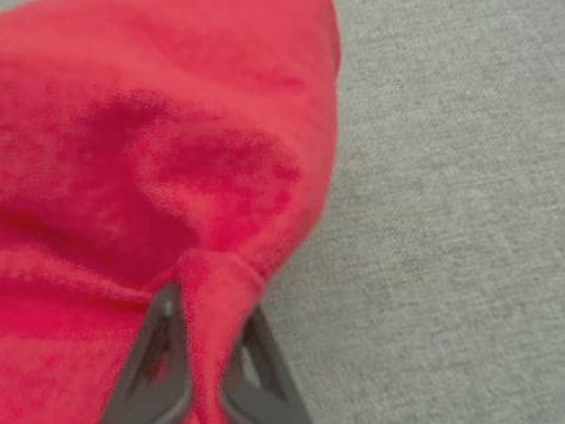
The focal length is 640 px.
Judge whether the point at 14,44 lies more than 0.2 m away from the camera. Write 1 for yes and 0 for no.
Answer:
0
What distance is the point at 328,240 from the camera at? I need it in m. Leave out the unit.
Answer:
0.145
How far is the point at 265,152 from where the picture was taken? I need it in m. Leave out the unit.
Answer:
0.094
how far apart the point at 242,221 and the point at 61,112
I need it in m. Leave out the unit.
Answer:
0.034
